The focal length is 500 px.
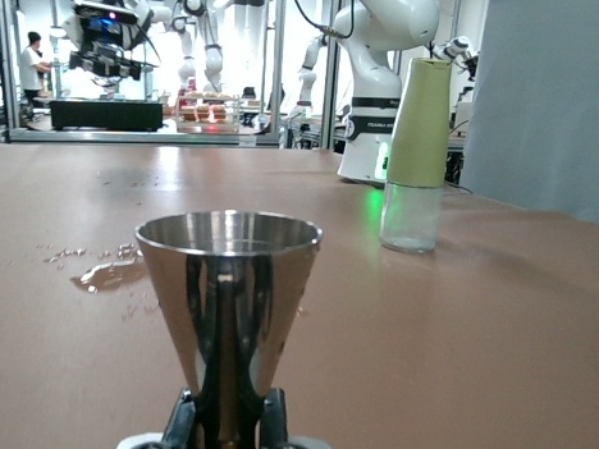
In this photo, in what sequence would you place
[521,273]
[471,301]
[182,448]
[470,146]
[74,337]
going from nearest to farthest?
[182,448]
[74,337]
[471,301]
[521,273]
[470,146]

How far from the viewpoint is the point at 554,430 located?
29.9cm

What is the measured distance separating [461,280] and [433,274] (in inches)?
1.19

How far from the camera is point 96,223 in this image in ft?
2.23

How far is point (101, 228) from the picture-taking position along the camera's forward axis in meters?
0.65

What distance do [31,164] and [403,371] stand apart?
1107mm

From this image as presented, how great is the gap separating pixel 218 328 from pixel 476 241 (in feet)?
2.16

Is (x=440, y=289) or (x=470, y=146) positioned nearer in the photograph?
(x=440, y=289)

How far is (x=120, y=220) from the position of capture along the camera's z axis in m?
0.69

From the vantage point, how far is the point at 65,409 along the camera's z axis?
10.87 inches

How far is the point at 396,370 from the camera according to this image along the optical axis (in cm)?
35.4

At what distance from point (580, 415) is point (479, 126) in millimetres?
1814

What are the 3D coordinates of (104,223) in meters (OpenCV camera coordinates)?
(-0.275, -0.002, 0.681)

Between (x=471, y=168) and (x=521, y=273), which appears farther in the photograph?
(x=471, y=168)

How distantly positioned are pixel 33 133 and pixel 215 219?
2149mm

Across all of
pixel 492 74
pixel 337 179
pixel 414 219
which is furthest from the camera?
pixel 492 74

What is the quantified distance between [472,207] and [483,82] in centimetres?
119.7

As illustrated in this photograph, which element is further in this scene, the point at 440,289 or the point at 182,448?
the point at 440,289

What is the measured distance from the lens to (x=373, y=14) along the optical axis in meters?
1.06

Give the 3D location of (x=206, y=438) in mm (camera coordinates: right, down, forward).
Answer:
(-25, 58, 130)

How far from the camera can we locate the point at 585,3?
5.056 feet

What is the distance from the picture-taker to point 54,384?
11.83 inches

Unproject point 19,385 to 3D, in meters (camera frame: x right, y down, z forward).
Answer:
(-0.177, 0.102, 0.296)
